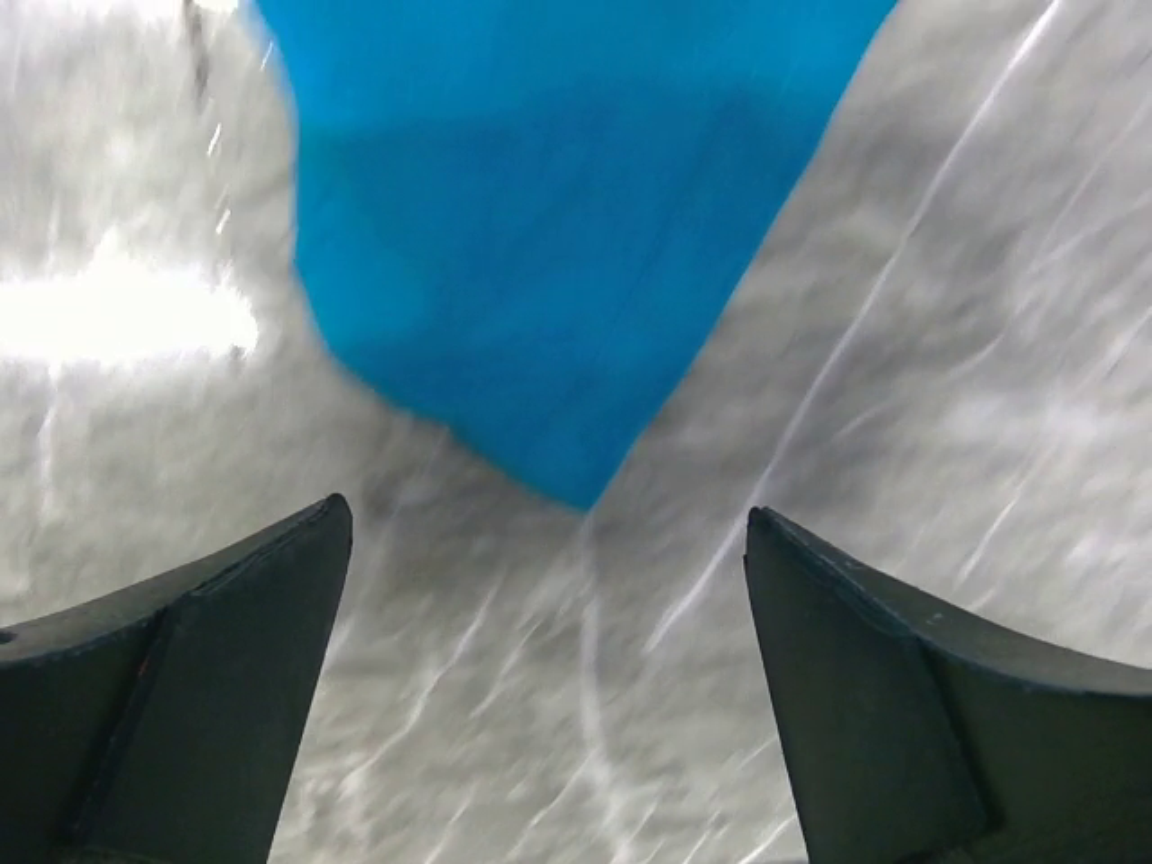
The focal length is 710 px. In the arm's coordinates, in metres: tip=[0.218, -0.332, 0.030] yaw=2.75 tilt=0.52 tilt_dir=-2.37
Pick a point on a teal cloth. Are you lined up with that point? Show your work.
Teal cloth: pixel (546, 184)
Going straight down, the gripper lands at: (531, 481)
Gap right in the picture ≈ 0.003 m
Gap up in the picture ≈ 0.066 m
Picture right, in the arm's axes = (cos(yaw), sin(yaw)) = (cos(2.75), sin(2.75)) = (-0.924, 0.382)
Picture up, in the arm's axes = (-sin(yaw), cos(yaw)) = (-0.382, -0.924)
Move = gap right × picture right + gap up × picture up = 0.003 × (-0.924, 0.382) + 0.066 × (-0.382, -0.924) = (-0.028, -0.060) m
Goal = tip + move = (0.218, -0.332) + (-0.028, -0.060) = (0.190, -0.392) m
Length of the move = √((-0.028)² + (-0.060)²) = 0.066 m
Lined up (within 0.02 m)? 0.066 ≥ 0.02, so no
